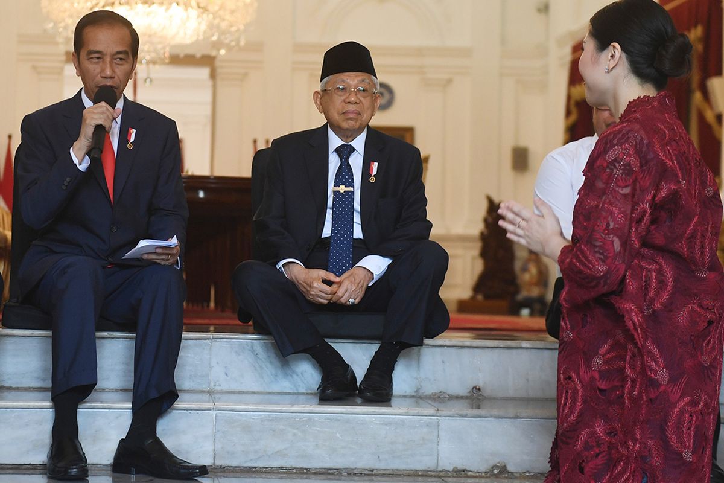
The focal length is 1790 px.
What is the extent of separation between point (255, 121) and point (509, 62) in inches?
107

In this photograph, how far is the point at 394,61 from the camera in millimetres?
17953

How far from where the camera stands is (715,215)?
11.8 feet

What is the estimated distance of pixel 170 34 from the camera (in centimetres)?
1398

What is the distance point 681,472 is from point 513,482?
6.91ft

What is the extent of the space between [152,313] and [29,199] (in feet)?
1.95

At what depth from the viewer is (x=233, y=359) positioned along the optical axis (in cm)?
628

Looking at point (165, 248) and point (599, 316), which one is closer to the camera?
point (599, 316)

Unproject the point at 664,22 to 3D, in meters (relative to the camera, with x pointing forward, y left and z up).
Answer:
(3.60, -0.61, 0.44)

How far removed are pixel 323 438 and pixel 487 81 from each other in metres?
12.8

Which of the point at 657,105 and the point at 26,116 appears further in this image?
the point at 26,116

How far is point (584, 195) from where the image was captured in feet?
11.3

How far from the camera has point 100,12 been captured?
600 centimetres

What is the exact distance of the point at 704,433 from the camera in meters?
3.44

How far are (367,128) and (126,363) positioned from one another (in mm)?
1437

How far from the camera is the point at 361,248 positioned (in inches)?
257

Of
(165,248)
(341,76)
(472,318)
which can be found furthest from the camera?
(472,318)

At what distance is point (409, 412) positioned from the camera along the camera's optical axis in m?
5.59

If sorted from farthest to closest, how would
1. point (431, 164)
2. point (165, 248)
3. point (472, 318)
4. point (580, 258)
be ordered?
1. point (431, 164)
2. point (472, 318)
3. point (165, 248)
4. point (580, 258)

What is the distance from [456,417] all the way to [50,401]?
126 cm

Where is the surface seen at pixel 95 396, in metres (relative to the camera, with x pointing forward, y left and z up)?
(5.84, 0.87, -0.51)

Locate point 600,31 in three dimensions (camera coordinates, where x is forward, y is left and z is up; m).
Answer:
(3.71, -0.49, 0.44)

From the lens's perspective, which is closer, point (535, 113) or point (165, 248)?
point (165, 248)
